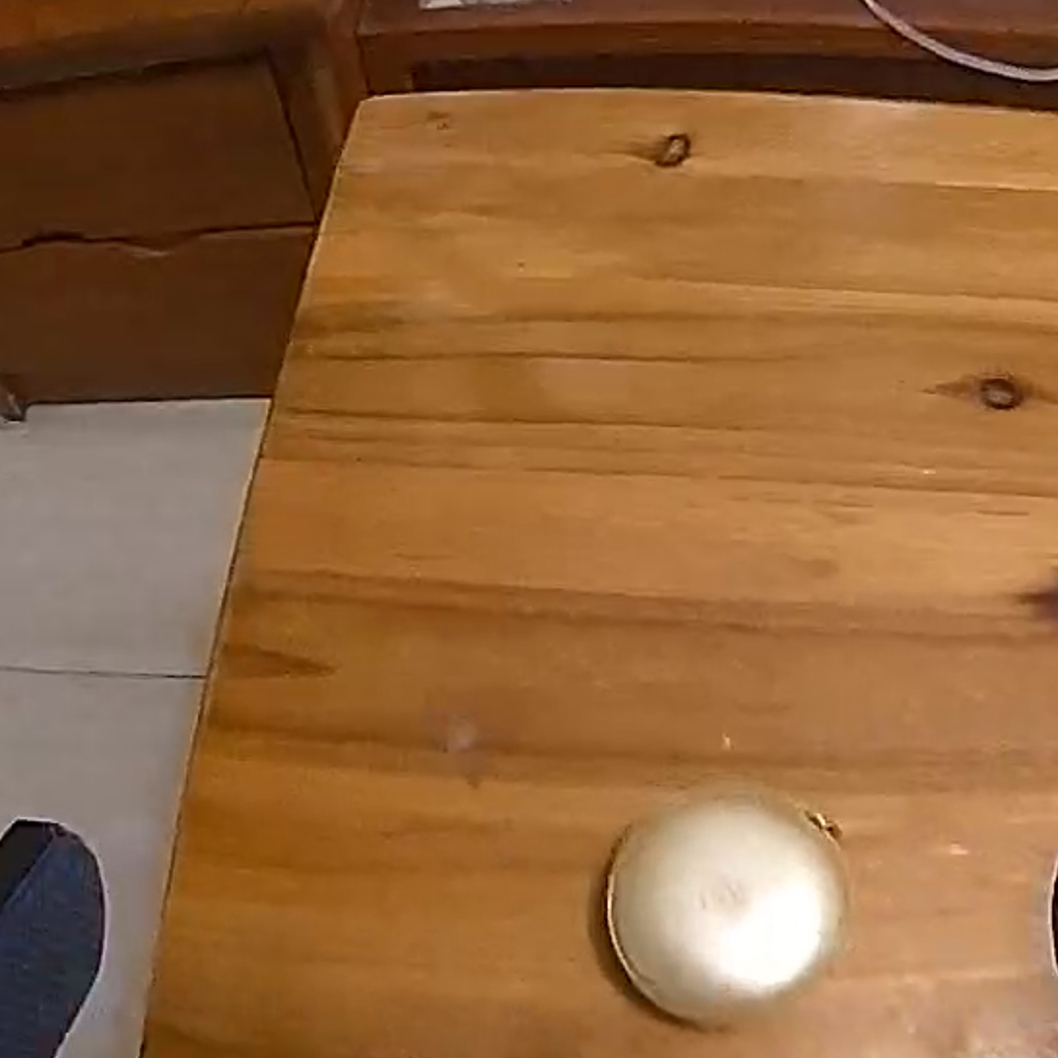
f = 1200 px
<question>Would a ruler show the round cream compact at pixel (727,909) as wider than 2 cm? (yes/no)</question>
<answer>Yes.</answer>
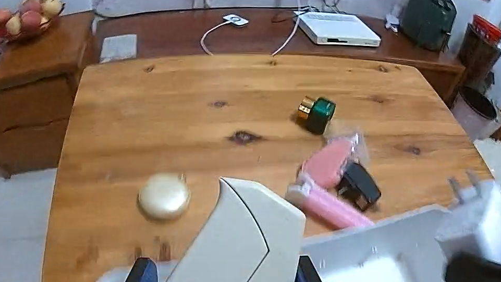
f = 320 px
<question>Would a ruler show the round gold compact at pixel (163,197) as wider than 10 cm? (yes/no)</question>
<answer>No.</answer>
